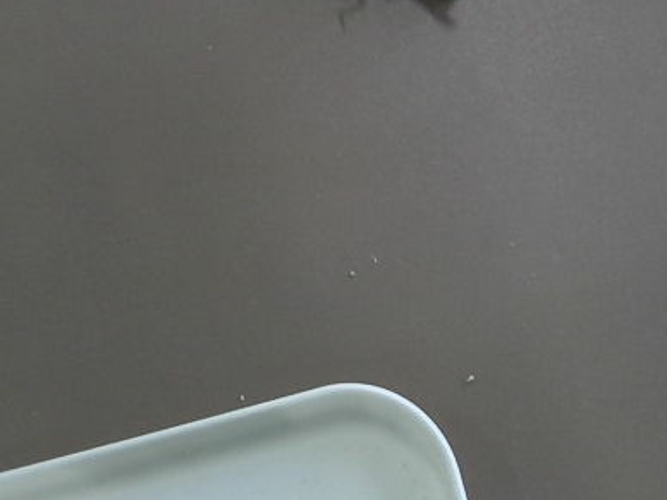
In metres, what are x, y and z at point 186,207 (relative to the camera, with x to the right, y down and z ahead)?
(-0.053, -0.016, 0.290)

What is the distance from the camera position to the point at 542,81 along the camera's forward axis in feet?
0.927

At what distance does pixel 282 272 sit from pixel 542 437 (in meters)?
0.102

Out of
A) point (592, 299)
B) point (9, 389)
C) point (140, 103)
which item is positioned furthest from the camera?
point (140, 103)

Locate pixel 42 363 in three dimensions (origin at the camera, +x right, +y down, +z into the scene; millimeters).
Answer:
(-103, 40, 282)

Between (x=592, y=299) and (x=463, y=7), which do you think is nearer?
(x=592, y=299)

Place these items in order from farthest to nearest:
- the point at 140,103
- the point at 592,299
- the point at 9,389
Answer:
the point at 140,103 → the point at 9,389 → the point at 592,299

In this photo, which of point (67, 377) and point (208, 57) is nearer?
point (67, 377)

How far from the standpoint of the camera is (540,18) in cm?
28.9

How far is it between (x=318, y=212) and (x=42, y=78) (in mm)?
125

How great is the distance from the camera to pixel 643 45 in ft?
0.921

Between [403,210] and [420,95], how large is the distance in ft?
0.145

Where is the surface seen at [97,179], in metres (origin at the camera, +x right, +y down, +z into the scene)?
(-0.088, -0.026, 0.298)

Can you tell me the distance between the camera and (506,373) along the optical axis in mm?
258

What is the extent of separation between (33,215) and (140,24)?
85 mm

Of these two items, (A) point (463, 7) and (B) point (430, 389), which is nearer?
(B) point (430, 389)

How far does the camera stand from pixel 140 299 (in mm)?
283

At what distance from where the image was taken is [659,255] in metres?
0.261

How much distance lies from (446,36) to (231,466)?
0.170 m

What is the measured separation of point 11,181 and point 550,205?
0.199 metres

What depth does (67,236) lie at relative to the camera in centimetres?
29.3

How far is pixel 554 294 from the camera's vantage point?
26.3 centimetres

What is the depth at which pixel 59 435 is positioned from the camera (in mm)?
274
